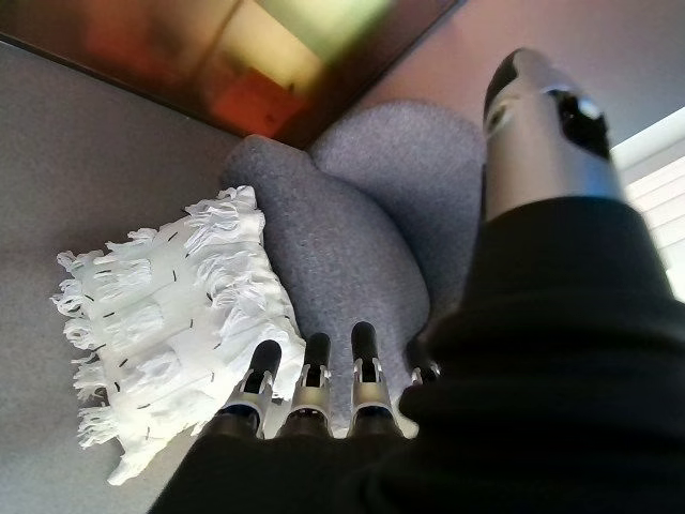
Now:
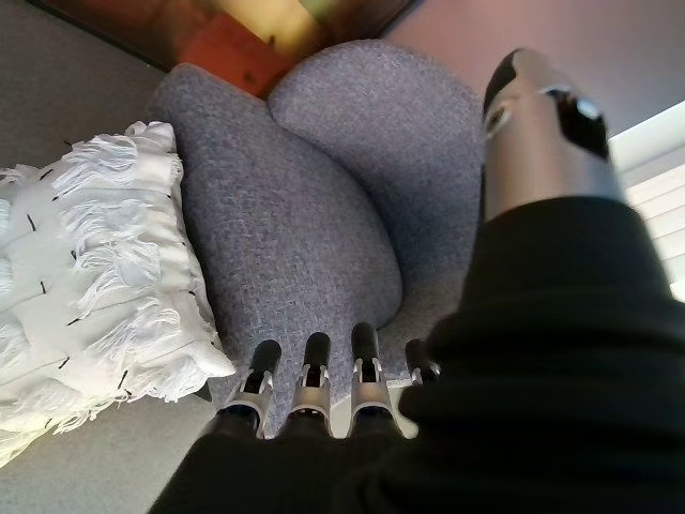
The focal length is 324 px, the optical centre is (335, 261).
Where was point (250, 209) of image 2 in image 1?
[319, 247]
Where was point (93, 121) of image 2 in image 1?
[155, 175]
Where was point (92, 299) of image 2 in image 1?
[228, 328]
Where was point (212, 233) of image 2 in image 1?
[292, 269]
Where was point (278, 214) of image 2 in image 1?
[336, 248]
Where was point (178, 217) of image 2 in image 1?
[267, 259]
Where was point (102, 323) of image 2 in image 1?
[236, 346]
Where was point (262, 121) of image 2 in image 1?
[310, 171]
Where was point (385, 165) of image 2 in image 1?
[405, 192]
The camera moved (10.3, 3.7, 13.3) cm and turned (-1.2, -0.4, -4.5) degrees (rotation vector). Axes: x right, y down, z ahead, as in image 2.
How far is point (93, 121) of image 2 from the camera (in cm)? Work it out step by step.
In image 1: (155, 175)
Lens distortion: small
Without the rotation = (155, 175) rotated by (1.2, 0.4, 4.5) degrees = (164, 154)
Parallax in x = 164 − 93 = 71 px
Pixels from centre = 164 − 335 = -171 px
Depth = (focal length × move right − pixels from centre × move ahead) ÷ parallax = (324 × 10.3 − (-171) × 13.3) ÷ 71 = (3337.2 − (-2274.3)) ÷ 71 = 5611.5 ÷ 71 = 79.0 cm
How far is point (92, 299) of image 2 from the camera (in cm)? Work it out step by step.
In image 1: (228, 328)
Lens distortion: small
Without the rotation = (228, 328) rotated by (1.2, 0.4, 4.5) degrees = (226, 312)
Parallax in x = 226 − 92 = 134 px
Pixels from centre = 226 − 335 = -109 px
Depth = (focal length × move right − pixels from centre × move ahead) ÷ parallax = (324 × 10.3 − (-109) × 13.3) ÷ 134 = (3337.2 − (-1449.7)) ÷ 134 = 4786.9 ÷ 134 = 35.7 cm
